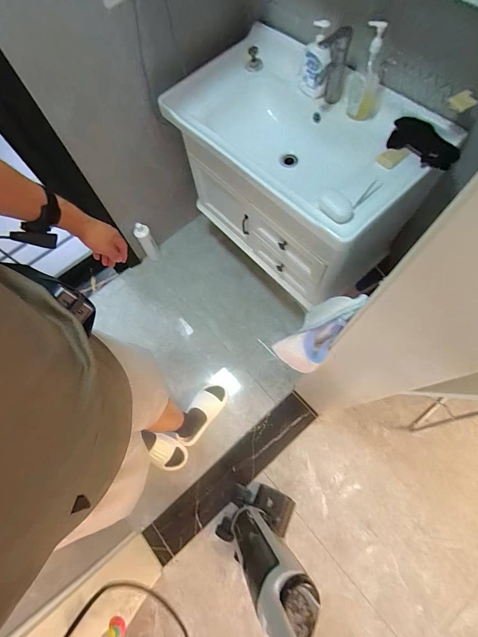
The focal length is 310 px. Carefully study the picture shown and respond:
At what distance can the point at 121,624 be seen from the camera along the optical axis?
29.12 inches

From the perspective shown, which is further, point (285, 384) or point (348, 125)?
point (285, 384)

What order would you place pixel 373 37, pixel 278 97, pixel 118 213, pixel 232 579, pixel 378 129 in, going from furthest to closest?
1. pixel 118 213
2. pixel 232 579
3. pixel 278 97
4. pixel 378 129
5. pixel 373 37

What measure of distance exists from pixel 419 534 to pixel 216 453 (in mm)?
864

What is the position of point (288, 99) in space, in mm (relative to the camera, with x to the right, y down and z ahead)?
(165, -745, 1058)

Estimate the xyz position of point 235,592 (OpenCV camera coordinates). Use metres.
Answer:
(-0.018, 1.068, 1.240)

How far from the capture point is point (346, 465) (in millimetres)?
1370

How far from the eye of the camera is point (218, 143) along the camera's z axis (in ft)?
3.143

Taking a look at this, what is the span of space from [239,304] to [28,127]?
1080mm

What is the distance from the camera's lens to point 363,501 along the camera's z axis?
52.11 inches

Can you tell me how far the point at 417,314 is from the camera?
45.1cm

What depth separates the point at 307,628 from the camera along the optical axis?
67.2 cm

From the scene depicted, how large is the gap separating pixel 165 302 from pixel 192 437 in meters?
0.691

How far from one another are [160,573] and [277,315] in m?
1.188

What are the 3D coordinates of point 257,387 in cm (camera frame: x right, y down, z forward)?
(8.2, 32.6, 148.5)

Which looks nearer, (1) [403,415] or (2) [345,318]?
(2) [345,318]

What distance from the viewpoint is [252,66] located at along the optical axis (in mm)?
1040

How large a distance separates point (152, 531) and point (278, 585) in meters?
0.832

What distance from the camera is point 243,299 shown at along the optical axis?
5.308ft

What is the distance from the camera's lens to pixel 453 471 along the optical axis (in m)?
1.348

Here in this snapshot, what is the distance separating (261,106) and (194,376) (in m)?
1.160

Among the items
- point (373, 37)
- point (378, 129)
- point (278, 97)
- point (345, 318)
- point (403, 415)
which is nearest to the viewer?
point (345, 318)

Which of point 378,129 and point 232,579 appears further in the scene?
point 232,579
